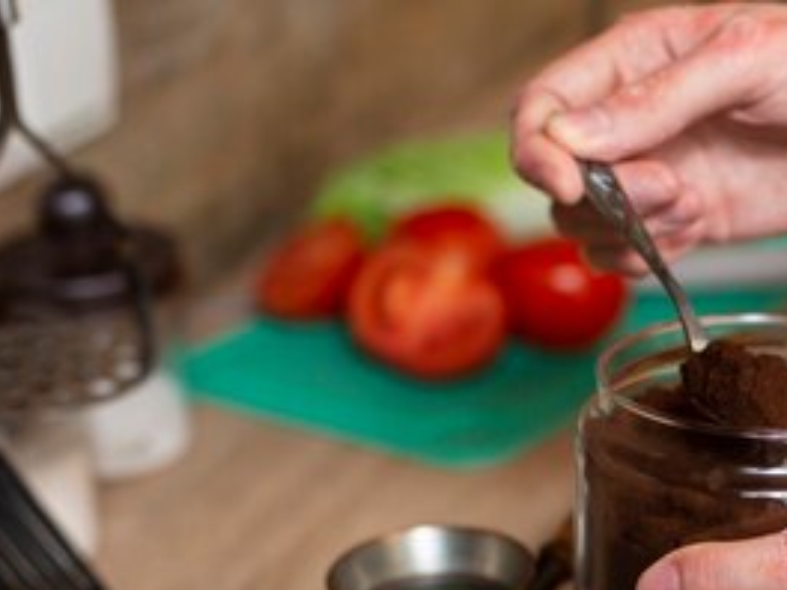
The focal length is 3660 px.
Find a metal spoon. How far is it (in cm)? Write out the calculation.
Location: (639, 242)
Endpoints: (588, 162), (705, 344)
Span in the image = √((705 - 588)² + (344 - 162)²) = 216 px
Physical span ≈ 6.1 cm
Distance = focal length × physical span / span in the image = 3660 × 6.1 / 216 = 103.4 cm
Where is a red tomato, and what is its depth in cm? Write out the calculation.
Location: (427, 311)
Endpoints: (356, 287), (505, 335)
Span in the image = √((505 - 356)² + (335 - 287)²) = 157 px
Physical span ≈ 5.9 cm
Distance = focal length × physical span / span in the image = 3660 × 5.9 / 157 = 137.5 cm
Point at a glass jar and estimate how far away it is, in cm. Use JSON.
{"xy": [737, 490], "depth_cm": 94.7}
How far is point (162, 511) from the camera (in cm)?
128.0
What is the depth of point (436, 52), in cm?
167.9
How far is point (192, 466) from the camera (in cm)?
131.6
